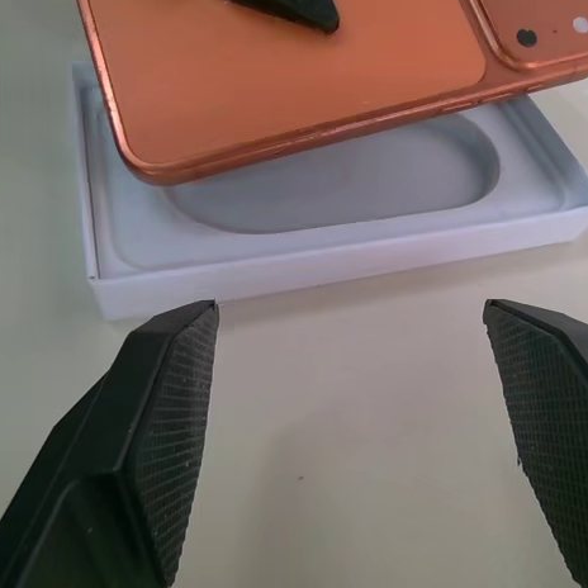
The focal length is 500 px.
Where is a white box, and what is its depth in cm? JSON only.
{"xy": [483, 181], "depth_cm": 20.5}
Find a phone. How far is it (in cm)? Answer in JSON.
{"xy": [218, 86], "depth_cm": 14.6}
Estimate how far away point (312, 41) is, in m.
0.15
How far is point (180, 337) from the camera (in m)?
0.08
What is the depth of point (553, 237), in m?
0.19
